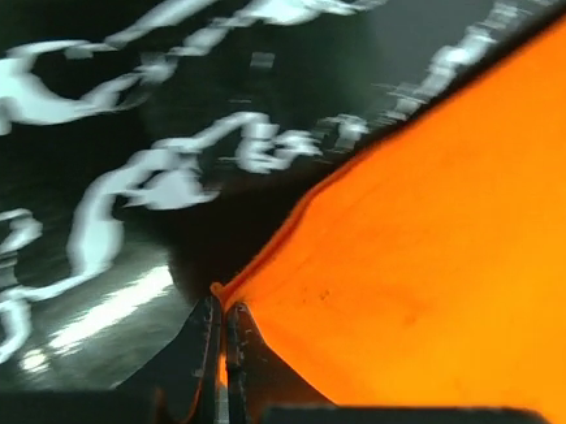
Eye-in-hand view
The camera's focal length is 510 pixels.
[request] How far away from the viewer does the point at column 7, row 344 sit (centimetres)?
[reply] 14.6
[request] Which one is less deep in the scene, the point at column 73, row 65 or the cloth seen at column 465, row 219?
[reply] point at column 73, row 65
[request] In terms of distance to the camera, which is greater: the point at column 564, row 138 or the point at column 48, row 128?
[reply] point at column 564, row 138
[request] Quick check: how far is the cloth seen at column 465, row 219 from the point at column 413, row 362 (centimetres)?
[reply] 6.6
